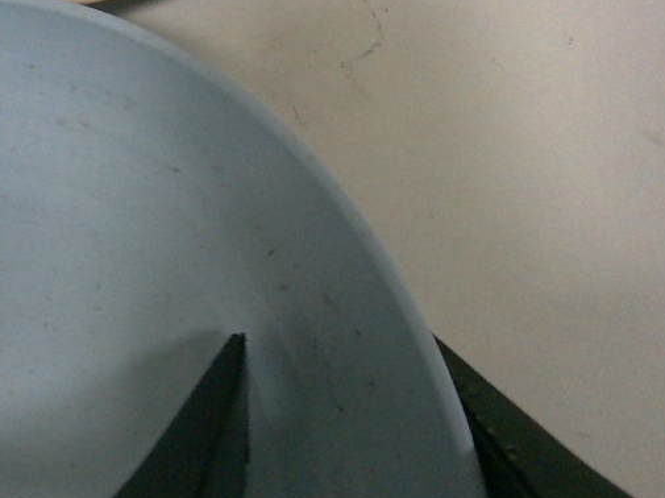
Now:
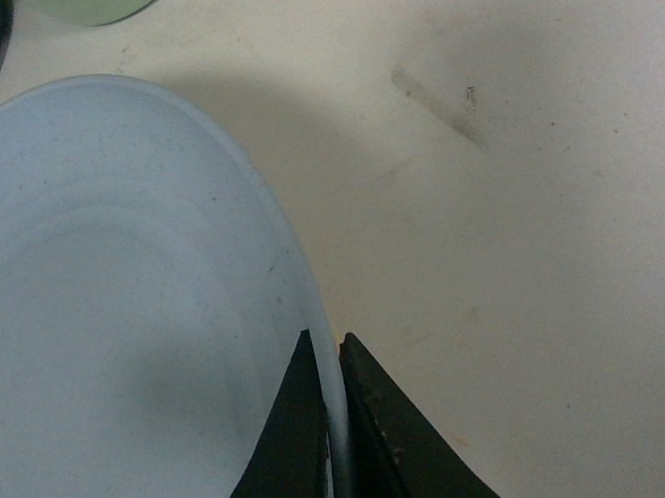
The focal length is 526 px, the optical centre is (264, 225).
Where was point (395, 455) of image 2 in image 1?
on the gripper
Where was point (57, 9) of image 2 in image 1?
out of view
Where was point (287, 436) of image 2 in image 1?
on the gripper
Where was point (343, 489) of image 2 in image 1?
on the gripper
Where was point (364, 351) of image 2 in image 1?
on the gripper
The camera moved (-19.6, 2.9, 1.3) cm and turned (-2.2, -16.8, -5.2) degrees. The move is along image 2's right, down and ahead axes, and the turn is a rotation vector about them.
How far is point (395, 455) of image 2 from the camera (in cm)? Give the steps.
Match in image 1: it moves with the camera, so can't triangulate
Depth by eye ≈ 6.8 cm
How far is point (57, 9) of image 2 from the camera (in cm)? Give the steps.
Match in image 1: out of view, so can't triangulate
Depth by eye ≈ 22.4 cm
